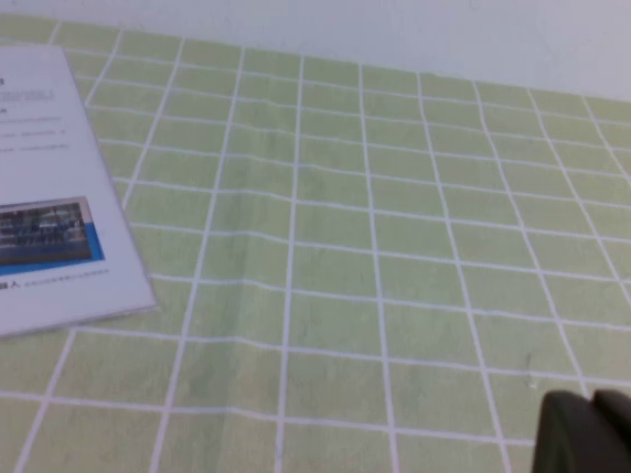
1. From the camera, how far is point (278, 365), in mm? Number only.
305
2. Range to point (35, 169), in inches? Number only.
15.2
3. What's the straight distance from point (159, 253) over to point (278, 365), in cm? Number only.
9.4
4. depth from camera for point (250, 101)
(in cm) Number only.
49.6
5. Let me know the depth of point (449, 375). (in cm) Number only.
31.8
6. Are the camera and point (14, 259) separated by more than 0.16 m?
Yes
